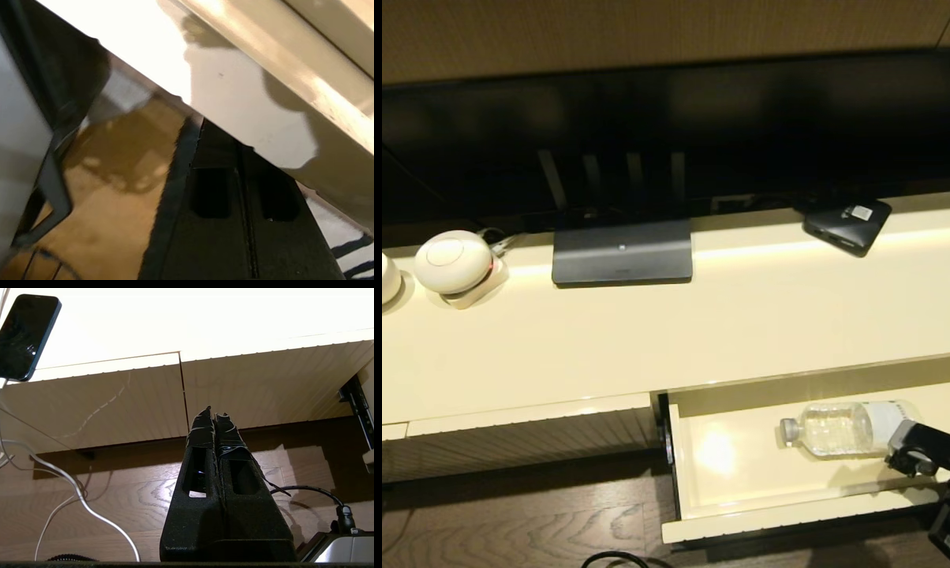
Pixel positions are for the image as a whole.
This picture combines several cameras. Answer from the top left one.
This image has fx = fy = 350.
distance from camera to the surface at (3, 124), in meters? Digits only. 0.331
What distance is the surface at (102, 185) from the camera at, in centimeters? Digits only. 72.6
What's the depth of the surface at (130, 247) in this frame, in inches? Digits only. 33.3
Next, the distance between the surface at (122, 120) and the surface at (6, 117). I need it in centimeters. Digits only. 29.4
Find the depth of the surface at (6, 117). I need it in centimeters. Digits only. 32.4
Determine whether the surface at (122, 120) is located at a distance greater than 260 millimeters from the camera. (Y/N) Y
